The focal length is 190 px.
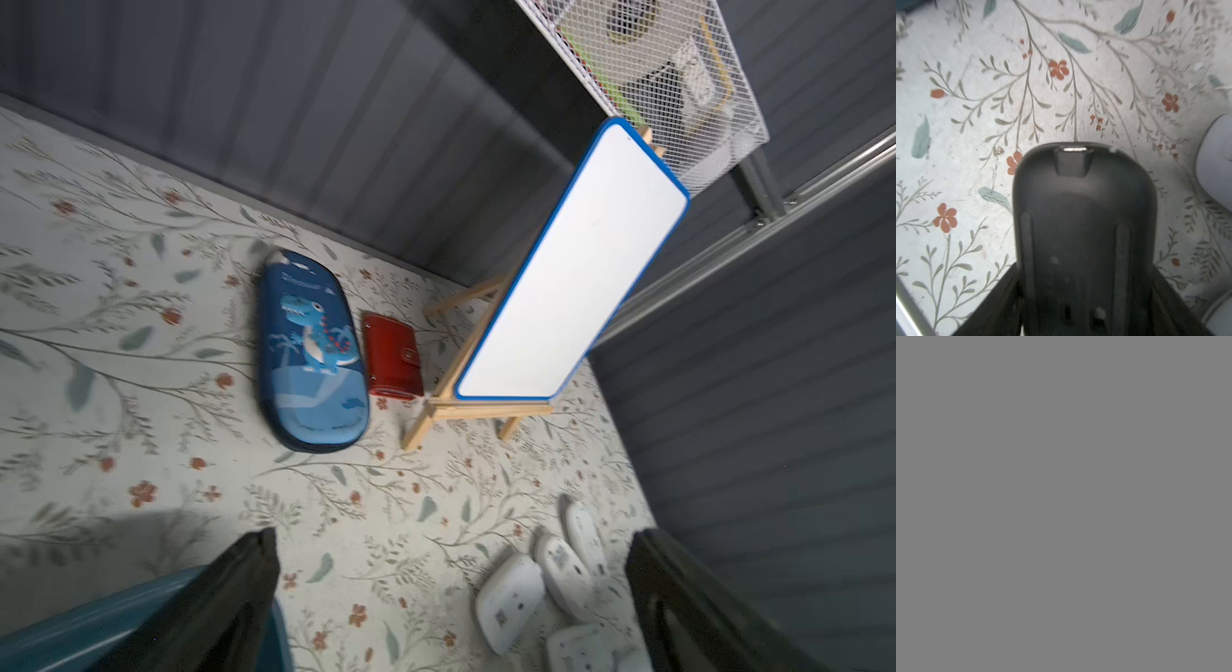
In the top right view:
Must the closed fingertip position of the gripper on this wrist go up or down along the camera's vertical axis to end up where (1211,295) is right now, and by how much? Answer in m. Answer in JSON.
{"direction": "down", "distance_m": 0.039}

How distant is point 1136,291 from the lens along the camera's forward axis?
0.063 metres

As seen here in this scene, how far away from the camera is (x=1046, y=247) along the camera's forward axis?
0.217ft

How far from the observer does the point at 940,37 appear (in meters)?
0.152

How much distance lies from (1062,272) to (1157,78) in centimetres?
13.9

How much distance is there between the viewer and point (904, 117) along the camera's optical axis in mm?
153

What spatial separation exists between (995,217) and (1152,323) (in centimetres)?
11.4

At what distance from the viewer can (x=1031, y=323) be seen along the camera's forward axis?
0.071 meters

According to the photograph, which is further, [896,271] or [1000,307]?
[896,271]

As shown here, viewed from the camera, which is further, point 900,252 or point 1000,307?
point 900,252

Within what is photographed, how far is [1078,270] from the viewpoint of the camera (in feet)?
0.211

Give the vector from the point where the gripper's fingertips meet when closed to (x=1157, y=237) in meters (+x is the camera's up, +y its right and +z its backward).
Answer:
(0.001, 0.058, -0.037)

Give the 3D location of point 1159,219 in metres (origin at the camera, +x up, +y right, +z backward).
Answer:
(-0.036, 0.071, -0.133)

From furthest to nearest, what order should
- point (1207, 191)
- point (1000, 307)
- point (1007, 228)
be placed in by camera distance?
1. point (1007, 228)
2. point (1207, 191)
3. point (1000, 307)

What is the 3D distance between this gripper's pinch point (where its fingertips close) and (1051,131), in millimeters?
90

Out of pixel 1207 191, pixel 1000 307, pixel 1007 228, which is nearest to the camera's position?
pixel 1000 307

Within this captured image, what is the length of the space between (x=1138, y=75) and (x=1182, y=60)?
35 millimetres

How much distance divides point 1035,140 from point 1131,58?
0.306 ft

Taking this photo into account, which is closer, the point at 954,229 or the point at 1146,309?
the point at 1146,309

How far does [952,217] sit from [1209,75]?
0.215 m

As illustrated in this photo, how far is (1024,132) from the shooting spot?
144 mm

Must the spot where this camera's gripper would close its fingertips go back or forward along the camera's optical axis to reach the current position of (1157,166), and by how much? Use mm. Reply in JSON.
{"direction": "forward", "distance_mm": 38}

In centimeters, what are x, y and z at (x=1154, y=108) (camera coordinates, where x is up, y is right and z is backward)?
(4.2, 6.8, -13.4)

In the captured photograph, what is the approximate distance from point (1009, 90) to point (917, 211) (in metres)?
0.107

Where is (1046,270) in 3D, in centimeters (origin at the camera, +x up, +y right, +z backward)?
(-3.3, -0.6, -6.7)

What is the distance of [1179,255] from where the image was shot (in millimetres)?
131

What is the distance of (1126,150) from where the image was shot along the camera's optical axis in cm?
13.6
